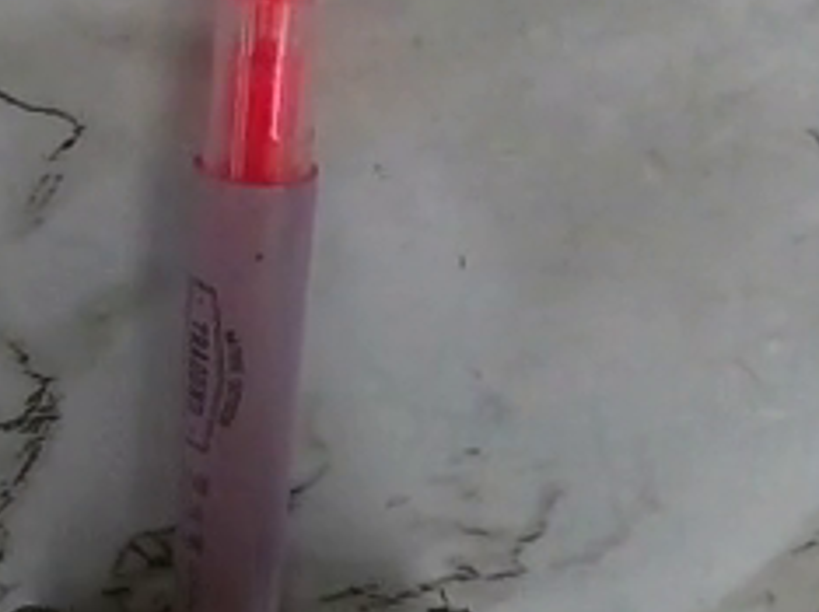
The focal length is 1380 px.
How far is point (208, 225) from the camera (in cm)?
12.5
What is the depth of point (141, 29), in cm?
11.8
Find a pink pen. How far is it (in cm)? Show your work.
Location: (246, 229)
Endpoints: (187, 334), (299, 341)
Apparent size = √((299 - 187)² + (341 - 334)²) = 112 px
Actual size ≈ 1.1 cm
Depth = focal length × actual size / apparent size = 1380 × 1.1 / 112 = 13.6 cm
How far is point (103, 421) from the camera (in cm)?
13.8
